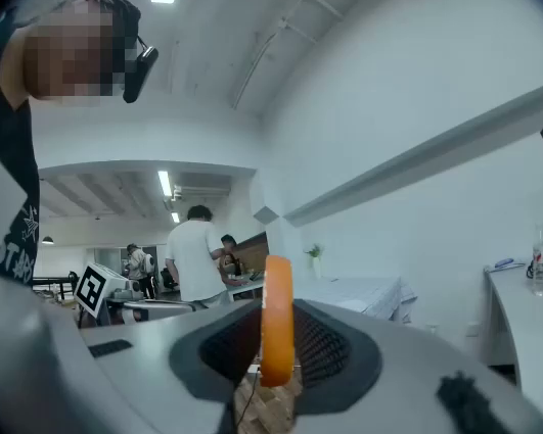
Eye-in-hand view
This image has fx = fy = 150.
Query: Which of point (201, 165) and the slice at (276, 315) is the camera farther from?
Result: Point (201, 165).
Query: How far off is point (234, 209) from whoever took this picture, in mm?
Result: 3567 millimeters.
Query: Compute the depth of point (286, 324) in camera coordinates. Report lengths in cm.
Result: 9.2 centimeters.
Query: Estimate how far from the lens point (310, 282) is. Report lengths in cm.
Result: 130.1 centimeters.
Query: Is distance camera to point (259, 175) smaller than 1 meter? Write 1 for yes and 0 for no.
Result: 0
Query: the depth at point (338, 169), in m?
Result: 1.076 meters.
